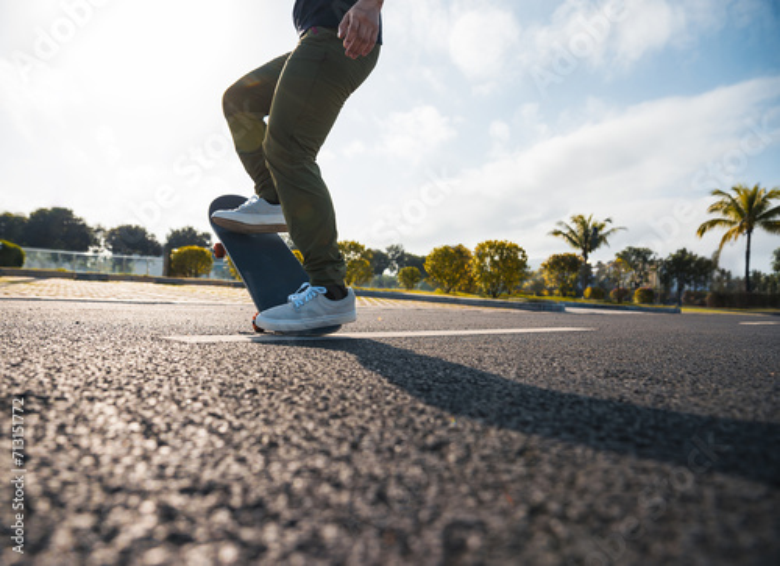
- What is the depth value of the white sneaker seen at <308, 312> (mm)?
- The distance between the lens and the white sneaker seen at <308, 312> is 1399mm.
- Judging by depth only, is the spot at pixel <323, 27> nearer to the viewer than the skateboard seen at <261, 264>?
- yes
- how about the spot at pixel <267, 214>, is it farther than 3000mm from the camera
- no
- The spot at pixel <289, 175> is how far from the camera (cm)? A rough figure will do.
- The spot at pixel <289, 175> appears at a camera distance of 136cm.
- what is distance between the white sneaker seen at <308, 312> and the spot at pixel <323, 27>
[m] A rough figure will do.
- Going straight from the white sneaker seen at <308, 312> to the spot at pixel <323, 27> covers 0.75m.
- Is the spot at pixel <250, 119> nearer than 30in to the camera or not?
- no
